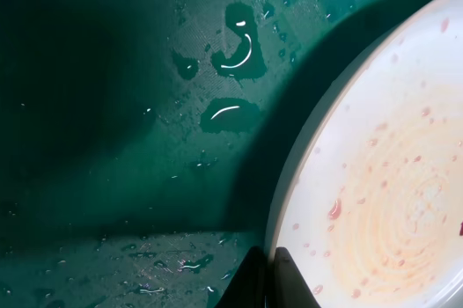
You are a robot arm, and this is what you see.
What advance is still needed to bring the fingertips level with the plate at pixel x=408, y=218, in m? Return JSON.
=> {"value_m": 0.040}
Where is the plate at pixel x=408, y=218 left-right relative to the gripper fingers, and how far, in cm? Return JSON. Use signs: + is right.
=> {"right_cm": 6.8}
